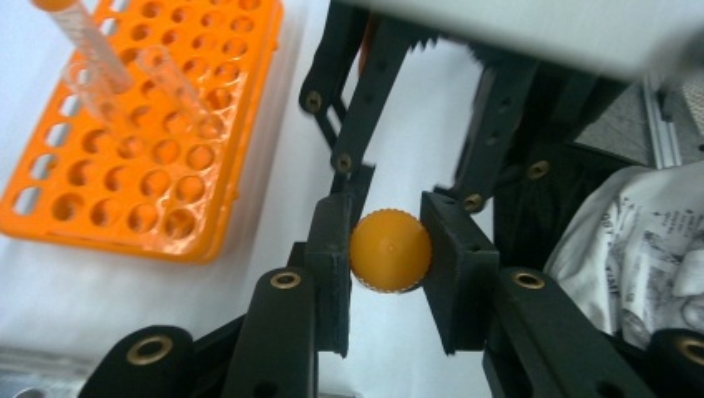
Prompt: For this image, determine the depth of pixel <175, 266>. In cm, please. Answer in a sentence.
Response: In this image, the depth of pixel <175, 266> is roughly 25.4 cm.

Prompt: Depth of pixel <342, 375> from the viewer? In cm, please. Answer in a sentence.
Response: Judging by eye, pixel <342, 375> is 24.1 cm from the camera.

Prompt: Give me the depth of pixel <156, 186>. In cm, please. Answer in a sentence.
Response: Measured from the camera, pixel <156, 186> is 22.6 cm away.

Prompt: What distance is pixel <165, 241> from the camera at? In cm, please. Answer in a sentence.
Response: Measured from the camera, pixel <165, 241> is 21.2 cm away.

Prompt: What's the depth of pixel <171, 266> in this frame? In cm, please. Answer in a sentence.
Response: The estimated depth of pixel <171, 266> from the camera is 25.4 cm.

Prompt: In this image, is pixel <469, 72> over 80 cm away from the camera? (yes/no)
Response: no

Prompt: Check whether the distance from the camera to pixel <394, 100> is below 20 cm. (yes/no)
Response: no

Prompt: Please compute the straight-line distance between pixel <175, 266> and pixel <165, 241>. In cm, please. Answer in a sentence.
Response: In the real scene, pixel <175, 266> and pixel <165, 241> are separated by 5.1 cm, point to point.

